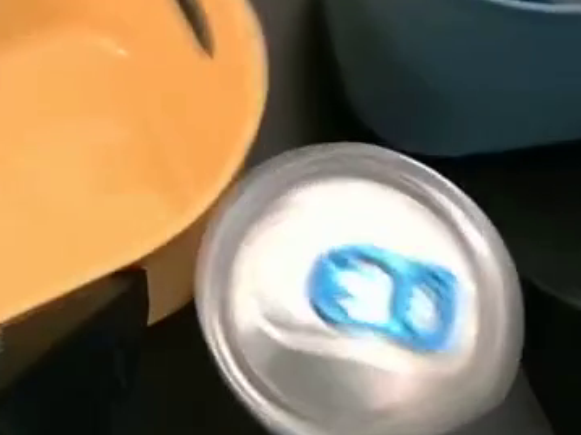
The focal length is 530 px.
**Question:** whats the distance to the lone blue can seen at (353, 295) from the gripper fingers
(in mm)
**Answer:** 17mm

